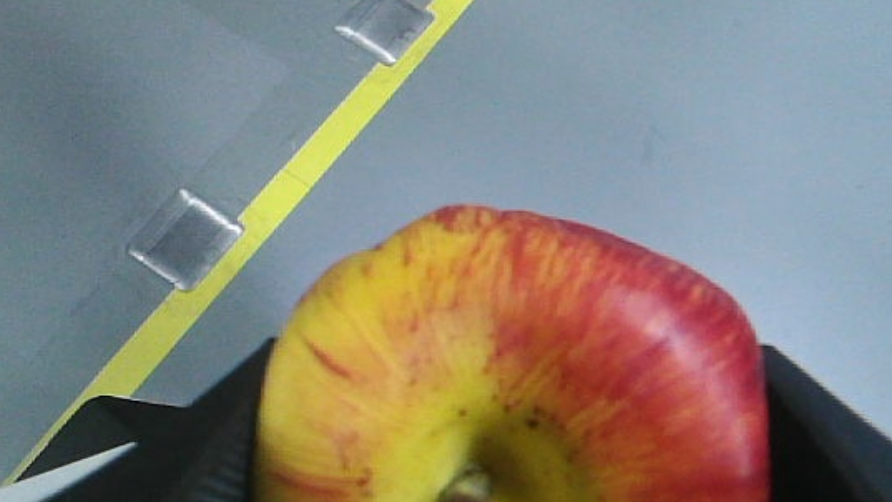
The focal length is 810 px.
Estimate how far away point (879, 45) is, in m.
1.306
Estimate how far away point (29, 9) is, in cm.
131.5
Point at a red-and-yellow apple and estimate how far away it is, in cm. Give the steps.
Pixel: (544, 373)
Opposite edges: (259, 413), (766, 413)
Size in pixels = 766 - 259 = 507 px
True size ~ 6.2 cm
Depth = focal length * true size / size in pixels = 810 * 6.2 / 507 = 9.9 cm
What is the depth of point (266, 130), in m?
1.229
